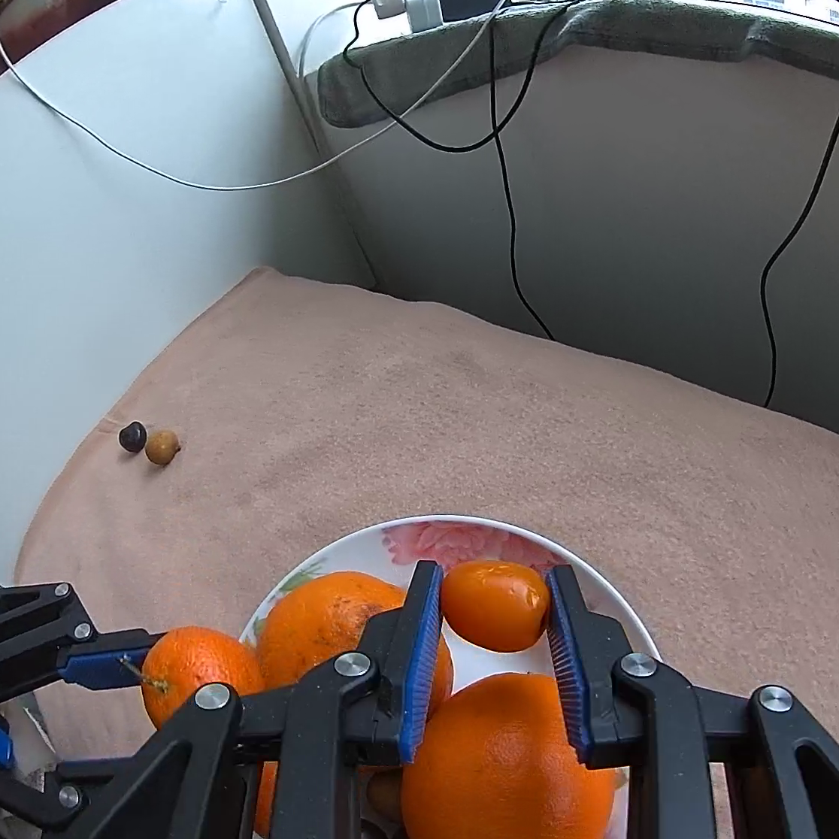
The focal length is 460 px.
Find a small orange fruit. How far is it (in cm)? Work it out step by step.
Position in the image: (495, 604)
Edge pixels: (485, 647), (502, 561)
Span in the image = √((502 - 485)² + (647 - 561)²) = 88 px
Actual span ≈ 2.1 cm
Depth = focal length × actual span / span in the image = 460 × 2.1 / 88 = 11.0 cm
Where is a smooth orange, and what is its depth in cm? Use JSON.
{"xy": [504, 814], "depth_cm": 8.9}
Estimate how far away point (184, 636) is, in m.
0.098
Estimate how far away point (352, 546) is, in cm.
18.8
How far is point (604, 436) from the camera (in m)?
0.227
